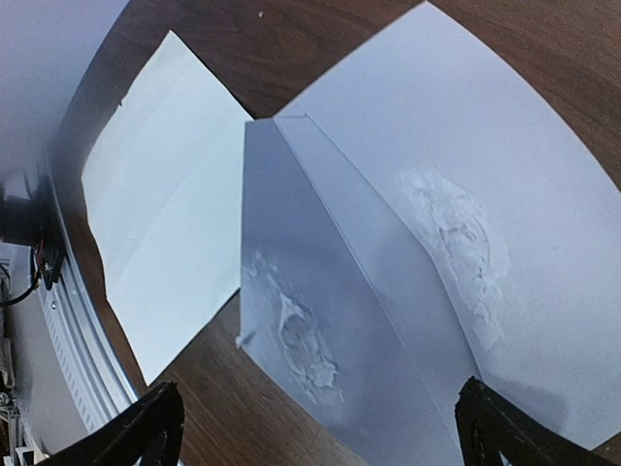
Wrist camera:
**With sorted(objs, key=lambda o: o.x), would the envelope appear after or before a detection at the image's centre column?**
before

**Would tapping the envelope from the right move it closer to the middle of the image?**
no

